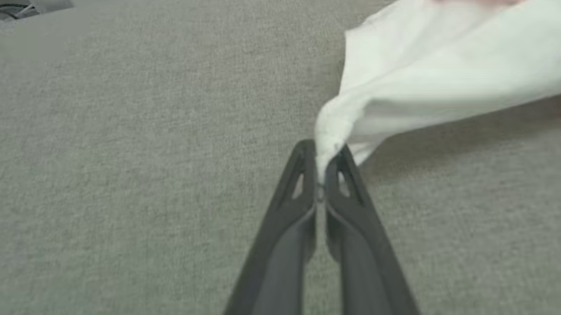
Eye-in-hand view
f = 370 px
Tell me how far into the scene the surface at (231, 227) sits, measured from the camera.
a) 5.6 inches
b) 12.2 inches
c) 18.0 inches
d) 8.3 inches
a)
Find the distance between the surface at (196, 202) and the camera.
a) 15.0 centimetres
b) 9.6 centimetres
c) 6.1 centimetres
a)
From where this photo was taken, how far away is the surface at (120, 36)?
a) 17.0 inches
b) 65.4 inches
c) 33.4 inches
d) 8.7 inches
d)
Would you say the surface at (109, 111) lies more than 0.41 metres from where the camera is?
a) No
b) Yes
a)
